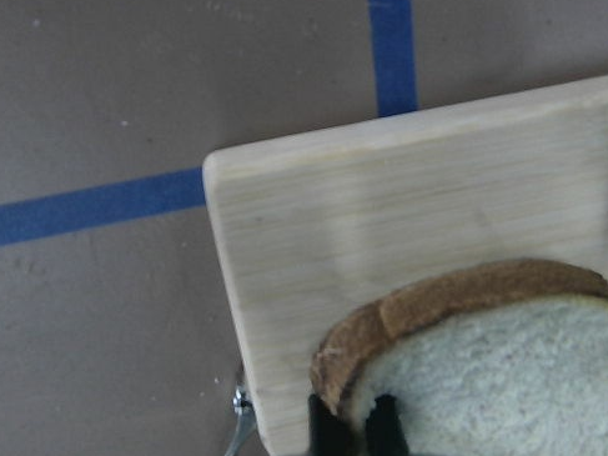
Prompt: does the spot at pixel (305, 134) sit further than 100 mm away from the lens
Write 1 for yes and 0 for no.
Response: 1

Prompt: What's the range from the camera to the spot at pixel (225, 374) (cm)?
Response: ~16.4 cm

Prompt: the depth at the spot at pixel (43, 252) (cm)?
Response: ~13.9 cm

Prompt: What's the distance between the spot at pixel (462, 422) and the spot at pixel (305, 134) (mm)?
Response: ~82 mm

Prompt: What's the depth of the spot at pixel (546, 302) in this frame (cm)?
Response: ~13.4 cm

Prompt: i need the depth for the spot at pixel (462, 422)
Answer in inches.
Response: ~5.7 in

